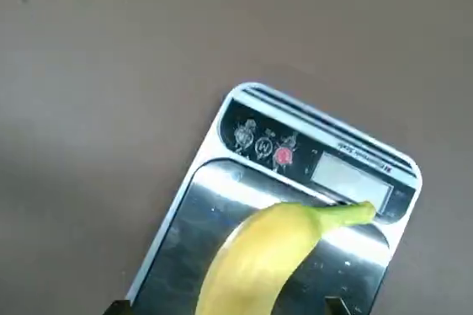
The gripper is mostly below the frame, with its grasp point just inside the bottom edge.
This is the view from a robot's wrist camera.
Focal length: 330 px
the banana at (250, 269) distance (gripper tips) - 20 millimeters
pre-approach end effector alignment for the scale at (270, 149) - right by 23 millimeters / up by 72 millimeters
